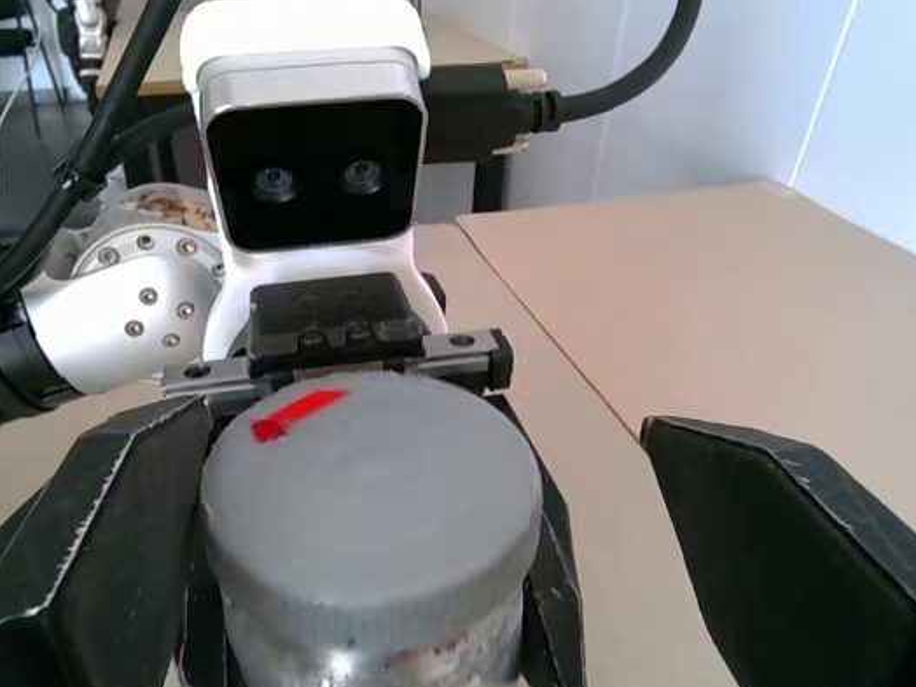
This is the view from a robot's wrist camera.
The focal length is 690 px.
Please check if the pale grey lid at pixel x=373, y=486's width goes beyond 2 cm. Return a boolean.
True
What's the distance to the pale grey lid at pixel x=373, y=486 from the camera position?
9 cm.
